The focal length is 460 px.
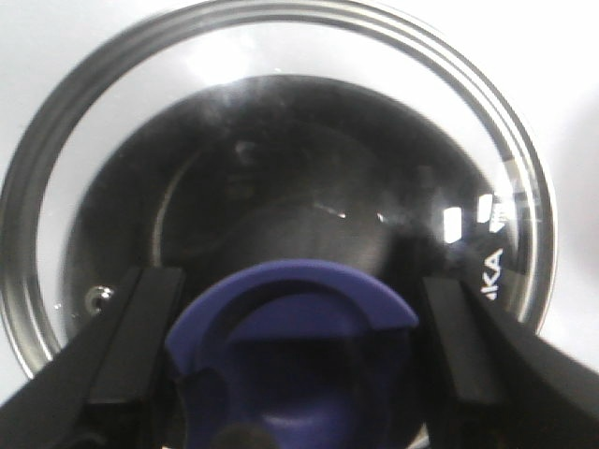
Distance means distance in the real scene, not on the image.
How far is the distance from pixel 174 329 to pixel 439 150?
0.614 ft

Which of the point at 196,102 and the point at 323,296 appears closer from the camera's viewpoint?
the point at 323,296

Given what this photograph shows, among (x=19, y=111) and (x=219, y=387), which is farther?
(x=19, y=111)

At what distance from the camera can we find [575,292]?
264 mm

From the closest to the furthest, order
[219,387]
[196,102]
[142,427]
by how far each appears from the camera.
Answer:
1. [142,427]
2. [219,387]
3. [196,102]

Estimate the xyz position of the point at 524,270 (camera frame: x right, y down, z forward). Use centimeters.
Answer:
(11.8, 3.5, 24.4)

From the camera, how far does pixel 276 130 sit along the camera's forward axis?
23.8cm

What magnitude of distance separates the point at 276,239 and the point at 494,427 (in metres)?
0.181

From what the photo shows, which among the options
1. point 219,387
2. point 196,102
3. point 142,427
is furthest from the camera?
point 196,102

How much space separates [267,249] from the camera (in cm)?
25.1

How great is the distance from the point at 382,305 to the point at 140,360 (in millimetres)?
48

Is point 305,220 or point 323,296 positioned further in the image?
point 305,220

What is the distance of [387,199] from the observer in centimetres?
24.7

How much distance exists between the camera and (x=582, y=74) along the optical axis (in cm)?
25.1

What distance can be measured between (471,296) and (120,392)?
0.234 feet

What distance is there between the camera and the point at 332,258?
0.830ft

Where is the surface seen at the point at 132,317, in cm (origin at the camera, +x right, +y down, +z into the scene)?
(-3.3, 2.2, 9.0)

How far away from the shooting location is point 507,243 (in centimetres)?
24.2

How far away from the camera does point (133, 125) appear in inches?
9.27

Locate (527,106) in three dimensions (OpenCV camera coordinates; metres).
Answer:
(0.123, -0.053, 0.251)

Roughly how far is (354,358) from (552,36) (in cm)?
22.9

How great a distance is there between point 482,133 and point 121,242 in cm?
19.6

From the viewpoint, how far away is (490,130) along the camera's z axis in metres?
0.242
